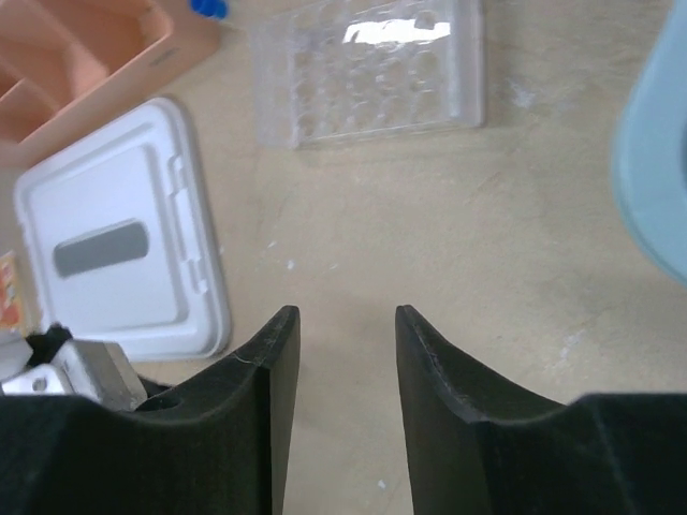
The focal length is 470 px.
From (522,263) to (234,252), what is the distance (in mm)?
216

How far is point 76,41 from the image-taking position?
1.131 feet

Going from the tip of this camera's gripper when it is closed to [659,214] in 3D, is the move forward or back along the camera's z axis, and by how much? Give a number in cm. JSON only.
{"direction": "back", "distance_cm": 5.7}

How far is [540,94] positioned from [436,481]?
21.5 cm

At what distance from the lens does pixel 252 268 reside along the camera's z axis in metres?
0.358

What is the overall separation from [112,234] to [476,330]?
336mm

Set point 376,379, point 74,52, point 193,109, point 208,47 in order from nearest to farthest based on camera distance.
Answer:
point 376,379 → point 208,47 → point 193,109 → point 74,52

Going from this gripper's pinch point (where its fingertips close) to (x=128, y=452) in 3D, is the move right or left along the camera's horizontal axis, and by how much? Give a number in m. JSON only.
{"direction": "left", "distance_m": 0.021}

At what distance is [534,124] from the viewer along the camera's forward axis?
23.7cm

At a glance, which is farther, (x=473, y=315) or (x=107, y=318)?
(x=107, y=318)

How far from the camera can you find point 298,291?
13.20 inches

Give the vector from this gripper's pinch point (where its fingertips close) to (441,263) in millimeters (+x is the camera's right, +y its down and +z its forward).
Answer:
(56, -14, 124)

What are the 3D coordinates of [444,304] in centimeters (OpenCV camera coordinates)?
(6.0, 2.8, 27.5)

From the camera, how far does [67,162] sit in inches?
17.87

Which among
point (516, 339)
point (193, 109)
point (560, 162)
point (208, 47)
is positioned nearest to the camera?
point (560, 162)

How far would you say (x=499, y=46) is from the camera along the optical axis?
0.242m

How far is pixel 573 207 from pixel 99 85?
352 mm

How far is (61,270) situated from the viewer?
19.19 inches

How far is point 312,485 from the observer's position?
351mm

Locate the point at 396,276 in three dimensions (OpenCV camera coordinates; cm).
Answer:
(3.3, 1.2, 29.1)

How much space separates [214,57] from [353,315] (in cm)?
22.0

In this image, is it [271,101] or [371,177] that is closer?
[371,177]

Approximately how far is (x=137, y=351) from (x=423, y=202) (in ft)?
0.999

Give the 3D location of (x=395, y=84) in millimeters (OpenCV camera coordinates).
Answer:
(31, -102, 276)

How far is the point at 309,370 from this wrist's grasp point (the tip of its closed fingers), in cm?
20.2

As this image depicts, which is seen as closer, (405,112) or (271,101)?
(405,112)

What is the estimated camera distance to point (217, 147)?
0.362 metres
